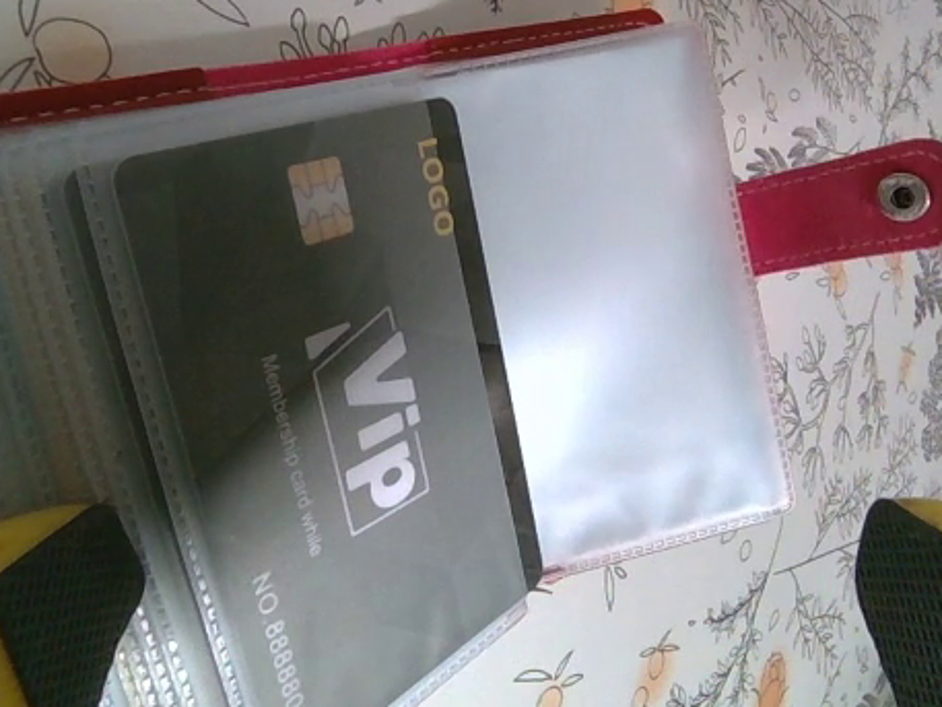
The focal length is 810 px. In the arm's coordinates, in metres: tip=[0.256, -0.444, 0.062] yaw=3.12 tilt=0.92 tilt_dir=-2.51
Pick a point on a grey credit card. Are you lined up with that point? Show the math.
Grey credit card: pixel (308, 256)
Spot straight below the gripper: (360, 502)
Error right in the picture ≈ -0.008 m
Error up in the picture ≈ 0.034 m
Picture right, in the arm's axes = (cos(yaw), sin(yaw)) = (cos(3.12), sin(3.12)) = (-1.000, 0.022)
Picture up, in the arm's axes = (-sin(yaw), cos(yaw)) = (-0.022, -1.000)
Move = error right × picture right + error up × picture up = -0.008 × (-1.000, 0.022) + 0.034 × (-0.022, -1.000) = (0.007, -0.034) m
New position = tip + move = (0.256, -0.444) + (0.007, -0.034) = (0.263, -0.478) m
Length of the move = √(0.007² + (-0.034)²) = 0.035 m
Lined up (within 0.02 m)? 0.035 ≥ 0.02, so no
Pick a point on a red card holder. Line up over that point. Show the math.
Red card holder: pixel (829, 213)
Spot straight below the gripper: (360, 502)
Error right in the picture ≈ 0.084 m
Error up in the picture ≈ 0.043 m
Picture right, in the arm's axes = (cos(yaw), sin(yaw)) = (cos(3.12), sin(3.12)) = (-1.000, 0.022)
Picture up, in the arm's axes = (-sin(yaw), cos(yaw)) = (-0.022, -1.000)
Move = error right × picture right + error up × picture up = 0.084 × (-1.000, 0.022) + 0.043 × (-0.022, -1.000) = (-0.085, -0.041) m
New position = tip + move = (0.256, -0.444) + (-0.085, -0.041) = (0.171, -0.485) m
Length of the move = √((-0.085)² + (-0.041)²) = 0.094 m
Lined up before the move (within 0.02 m)? 0.094 ≥ 0.02, so no
